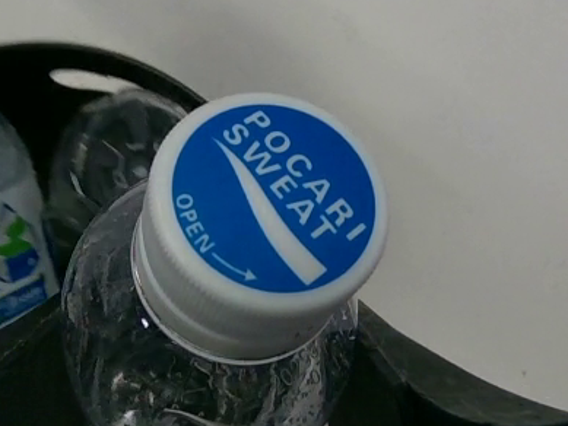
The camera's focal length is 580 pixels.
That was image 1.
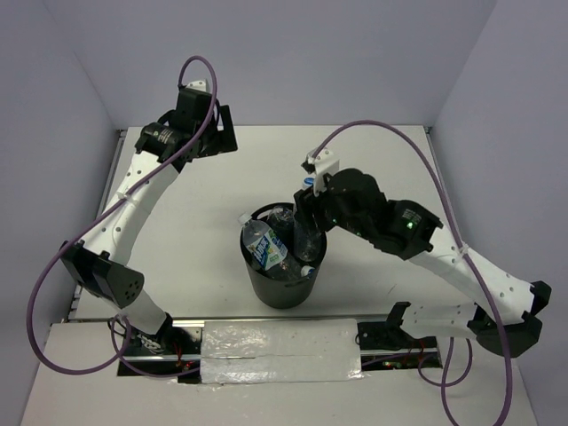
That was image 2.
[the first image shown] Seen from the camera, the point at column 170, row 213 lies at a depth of 8 centimetres.
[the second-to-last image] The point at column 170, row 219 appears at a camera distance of 7 centimetres.
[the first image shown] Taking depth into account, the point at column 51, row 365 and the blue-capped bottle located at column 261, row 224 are 5 centimetres apart.
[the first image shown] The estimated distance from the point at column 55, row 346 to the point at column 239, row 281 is 5 centimetres.
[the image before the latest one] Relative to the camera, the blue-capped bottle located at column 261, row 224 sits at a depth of 8 centimetres.
